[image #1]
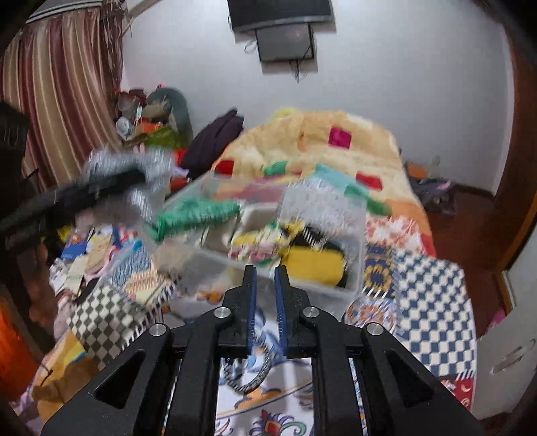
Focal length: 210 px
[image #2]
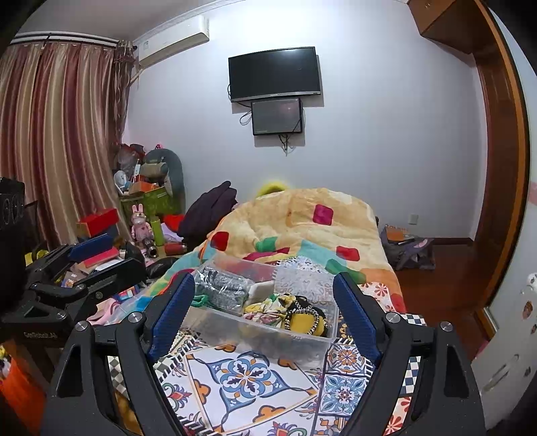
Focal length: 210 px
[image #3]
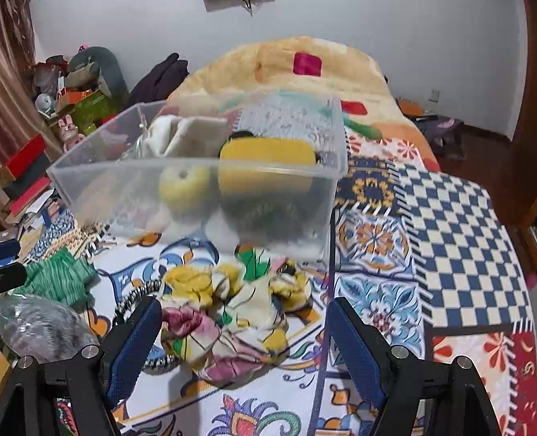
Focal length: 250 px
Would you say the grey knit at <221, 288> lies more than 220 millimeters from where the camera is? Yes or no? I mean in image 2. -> yes
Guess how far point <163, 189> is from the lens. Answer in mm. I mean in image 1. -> around 134 millimeters
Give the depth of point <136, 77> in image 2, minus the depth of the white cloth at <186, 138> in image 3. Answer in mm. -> 1382 millimeters
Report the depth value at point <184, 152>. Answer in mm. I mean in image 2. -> around 1808 millimeters
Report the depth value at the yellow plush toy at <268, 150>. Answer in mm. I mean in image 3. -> around 158 millimeters
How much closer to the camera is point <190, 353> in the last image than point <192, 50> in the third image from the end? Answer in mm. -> 1122 millimeters
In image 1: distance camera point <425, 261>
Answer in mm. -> around 234 millimeters
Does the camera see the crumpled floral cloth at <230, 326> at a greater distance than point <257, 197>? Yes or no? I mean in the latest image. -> no
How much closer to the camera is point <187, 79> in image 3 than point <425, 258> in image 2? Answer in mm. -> 433 millimeters
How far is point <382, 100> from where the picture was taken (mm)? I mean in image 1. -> around 1127 millimeters
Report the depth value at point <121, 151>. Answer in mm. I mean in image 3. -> around 260 millimeters
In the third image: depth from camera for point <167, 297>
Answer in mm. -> around 126 millimeters
